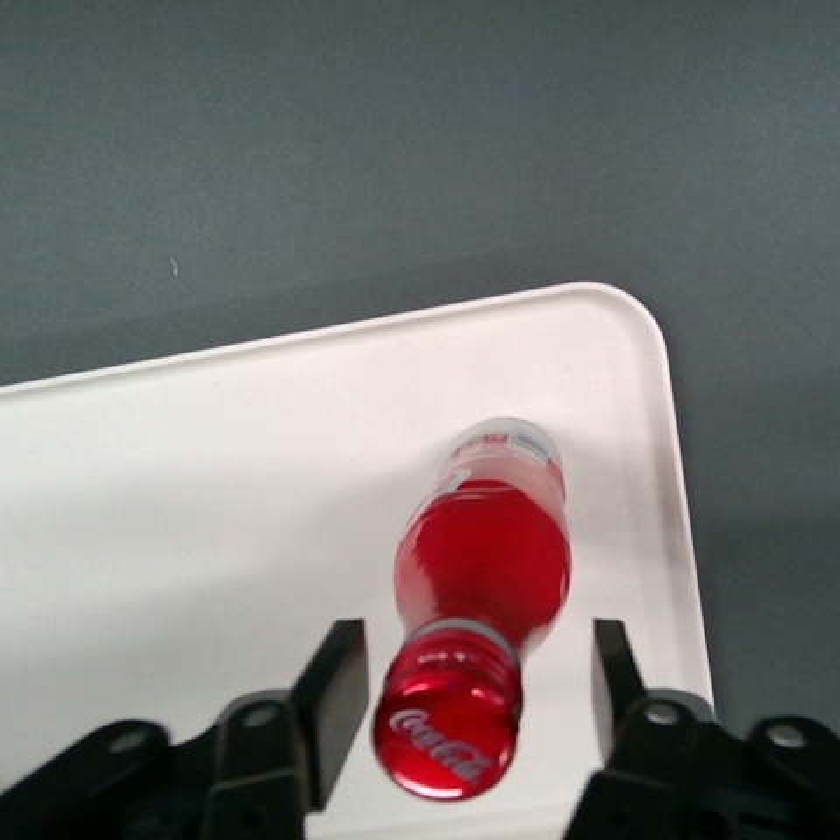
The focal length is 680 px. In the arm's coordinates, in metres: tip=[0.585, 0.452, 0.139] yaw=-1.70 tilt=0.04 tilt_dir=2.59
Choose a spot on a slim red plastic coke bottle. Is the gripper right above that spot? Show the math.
Slim red plastic coke bottle: at (478, 578)
Spot straight below the gripper: (469, 652)
Error right in the picture: about 0.002 m
Error up in the picture: about 0.014 m
Picture right, in the arm's axes = (cos(yaw), sin(yaw)) = (cos(-1.70), sin(-1.70)) = (-0.129, -0.992)
Picture up, in the arm's axes = (-sin(yaw), cos(yaw)) = (0.992, -0.129)
Move = error right * picture right + error up * picture up = 0.002 * (-0.129, -0.992) + 0.014 * (0.992, -0.129) = (0.014, -0.004) m
New position = tip + move = (0.585, 0.452) + (0.014, -0.004) = (0.599, 0.448) m
Distance to move = sqrt(0.014^2 + (-0.004)^2) = 0.015 m
Lined up (within 0.02 m)? 0.015 < 0.02, so yes
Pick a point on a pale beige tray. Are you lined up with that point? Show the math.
Pale beige tray: at (154, 525)
Spot straight below the gripper: (469, 652)
Error right in the picture: about -0.159 m
Error up in the picture: about -0.017 m, after correcting for the viewing angle (in raw pixels, the point is above the landing spot)
Picture right, in the arm's axes = (cos(yaw), sin(yaw)) = (cos(-1.70), sin(-1.70)) = (-0.129, -0.992)
Picture up, in the arm's axes = (-sin(yaw), cos(yaw)) = (0.992, -0.129)
Move = error right * picture right + error up * picture up = -0.159 * (-0.129, -0.992) + (-0.017) * (0.992, -0.129) = (0.004, 0.160) m
New position = tip + move = (0.585, 0.452) + (0.004, 0.160) = (0.589, 0.612) m
Distance to move = sqrt(0.004^2 + 0.160^2) = 0.160 m
Lined up (within 0.02 m)? 0.160 >= 0.02, so no
